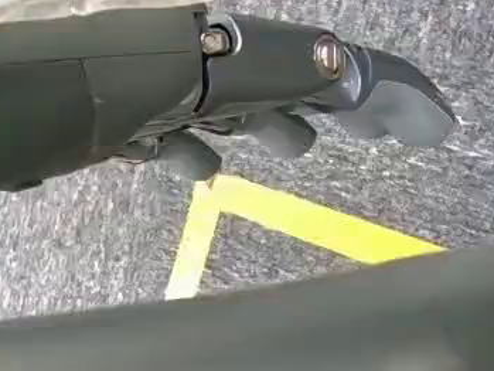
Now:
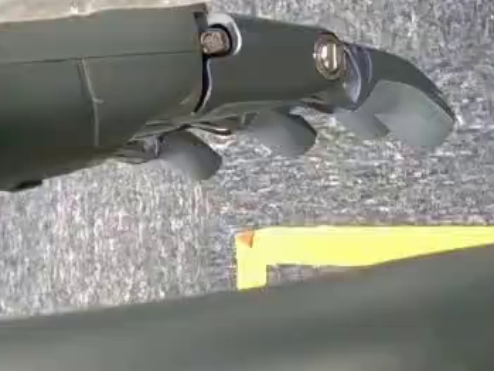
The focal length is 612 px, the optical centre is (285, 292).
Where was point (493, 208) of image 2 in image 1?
[444, 229]
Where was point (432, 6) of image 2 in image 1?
[450, 14]
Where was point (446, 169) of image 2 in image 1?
[413, 177]
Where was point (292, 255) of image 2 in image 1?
[247, 210]
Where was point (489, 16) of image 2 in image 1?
out of view
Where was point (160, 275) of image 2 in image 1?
[113, 186]
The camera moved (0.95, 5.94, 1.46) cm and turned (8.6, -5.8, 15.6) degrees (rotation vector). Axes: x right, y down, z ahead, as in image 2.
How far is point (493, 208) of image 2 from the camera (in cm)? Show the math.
In image 1: (444, 229)
Lens distortion: small
With the camera's turn undone = (444, 229) rotated by (-8.6, 5.8, -15.6) degrees = (499, 270)
Parallax in y = 270 − 208 = 62 px
Pixels from centre = 270 − 292 = -22 px
Depth = (focal length × move down − pixels from centre × move ahead) / parallax = (612 × 5.94 − (-22) × 1.46) / 62 = (3635.28 − (-32.12)) / 62 = 3667.4 / 62 = 59.2 cm
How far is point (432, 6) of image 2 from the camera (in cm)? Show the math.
In image 1: (450, 14)
Lens distortion: small
With the camera's turn undone = (450, 14) rotated by (-8.6, 5.8, -15.6) degrees = (439, 72)
Parallax in y = 72 − 6 = 66 px
Pixels from centre = 72 − 292 = -220 px
Depth = (focal length × move down − pixels from centre × move ahead) / parallax = (612 × 5.94 − (-220) × 1.46) / 66 = (3635.28 − (-321.2)) / 66 = 3956.48 / 66 = 59.9 cm
